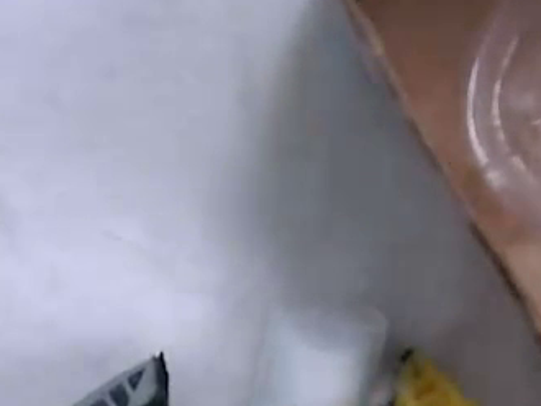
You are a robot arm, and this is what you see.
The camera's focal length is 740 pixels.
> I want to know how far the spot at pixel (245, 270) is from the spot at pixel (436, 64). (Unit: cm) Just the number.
4.5
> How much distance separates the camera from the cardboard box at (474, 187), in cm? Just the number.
12.3
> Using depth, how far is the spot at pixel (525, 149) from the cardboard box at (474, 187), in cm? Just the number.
1.0
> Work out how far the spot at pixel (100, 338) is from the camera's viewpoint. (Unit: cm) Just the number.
13.2
